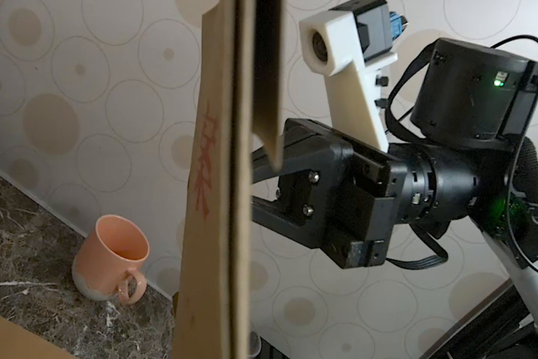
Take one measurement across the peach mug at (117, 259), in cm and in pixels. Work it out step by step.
True span ≈ 9.9 cm
Edge pixels: (78, 252), (143, 264)
Span in pixels = √((143 - 78)² + (264 - 252)²) = 66 px
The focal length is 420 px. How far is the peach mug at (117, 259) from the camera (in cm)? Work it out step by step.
Depth = focal length · true span / span in pixels = 420 · 9.9 / 66 = 63.0 cm
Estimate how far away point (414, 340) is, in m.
0.78
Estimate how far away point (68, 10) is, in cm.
69.1
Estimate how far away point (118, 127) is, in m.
0.74
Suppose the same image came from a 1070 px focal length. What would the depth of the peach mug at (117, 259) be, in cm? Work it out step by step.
Depth = focal length · true span / span in pixels = 1070 · 9.9 / 66 = 160.5 cm
